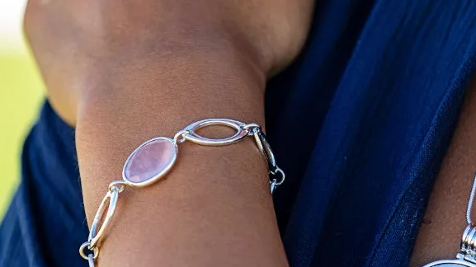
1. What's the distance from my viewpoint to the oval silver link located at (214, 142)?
443 mm
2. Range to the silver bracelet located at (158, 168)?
439 mm
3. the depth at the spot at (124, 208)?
439 mm
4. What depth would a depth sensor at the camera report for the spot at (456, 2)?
504 mm
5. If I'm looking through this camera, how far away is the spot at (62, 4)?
507 mm
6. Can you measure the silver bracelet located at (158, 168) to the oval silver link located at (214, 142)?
18 mm
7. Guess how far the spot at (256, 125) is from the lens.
453 mm
